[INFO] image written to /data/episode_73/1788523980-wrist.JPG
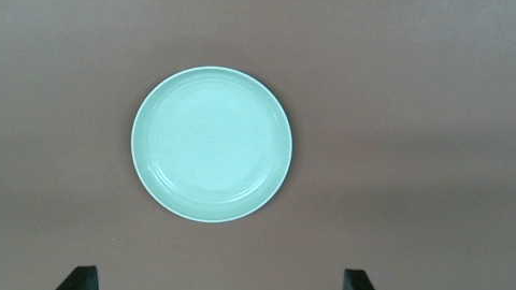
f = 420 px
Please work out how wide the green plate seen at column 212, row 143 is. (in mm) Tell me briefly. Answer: About 198 millimeters across.
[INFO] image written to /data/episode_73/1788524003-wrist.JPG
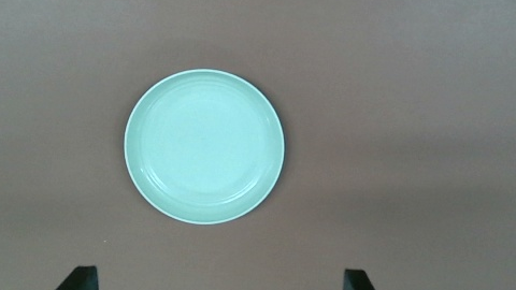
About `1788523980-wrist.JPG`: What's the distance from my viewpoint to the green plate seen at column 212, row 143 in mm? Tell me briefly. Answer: Estimated at 533 millimeters.
